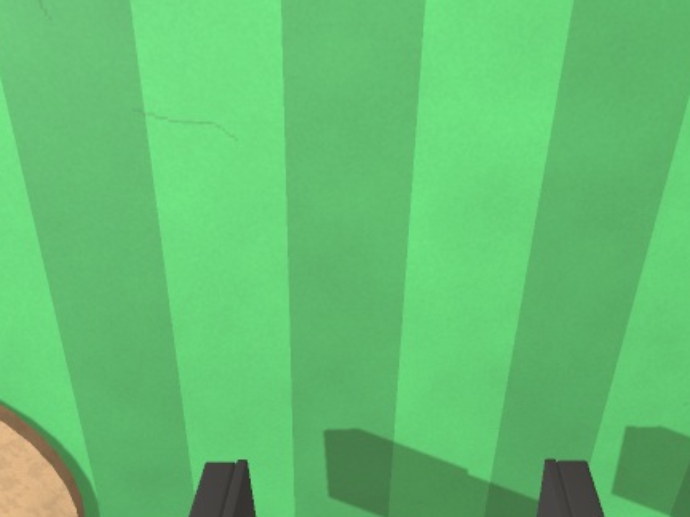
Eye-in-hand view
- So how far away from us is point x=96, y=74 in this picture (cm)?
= 13
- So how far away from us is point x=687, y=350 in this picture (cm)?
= 16
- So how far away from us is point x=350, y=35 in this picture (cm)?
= 13
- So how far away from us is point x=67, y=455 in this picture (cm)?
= 18
